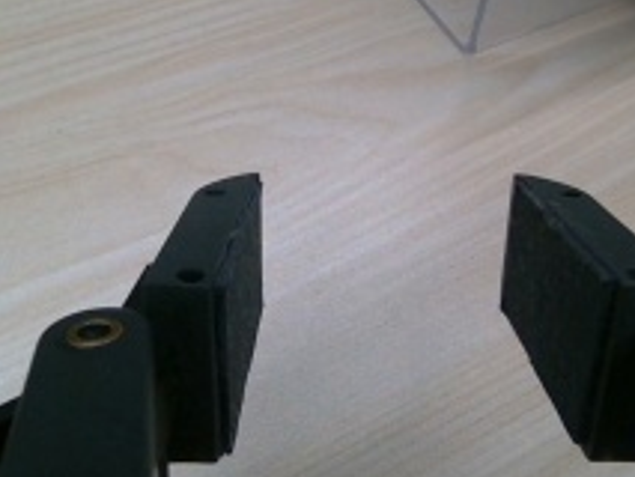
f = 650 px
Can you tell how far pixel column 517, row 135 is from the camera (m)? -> 0.191
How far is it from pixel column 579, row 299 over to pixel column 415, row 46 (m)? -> 0.145
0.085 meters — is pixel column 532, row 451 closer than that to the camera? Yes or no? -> No
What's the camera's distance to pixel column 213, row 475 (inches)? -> 5.6
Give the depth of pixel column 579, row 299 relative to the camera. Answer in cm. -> 8.3
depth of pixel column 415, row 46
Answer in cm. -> 21.0
